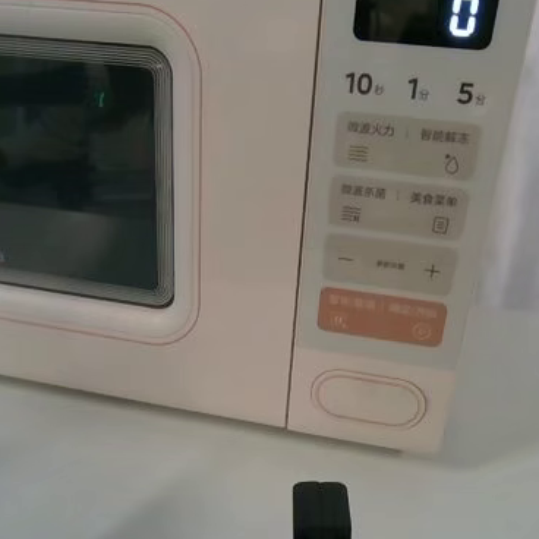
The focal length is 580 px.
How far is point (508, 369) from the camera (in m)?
0.42
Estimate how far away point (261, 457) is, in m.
0.31
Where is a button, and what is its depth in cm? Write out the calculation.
Location: (347, 396)
Edges: (313, 390), (425, 408)
Size in the image = sqrt((425 - 313)**2 + (408 - 390)**2) = 113 px
Physical size ~ 5.6 cm
Depth = focal length * physical size / size in the image = 580 * 5.6 / 113 = 28.7 cm
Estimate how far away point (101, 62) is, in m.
0.25
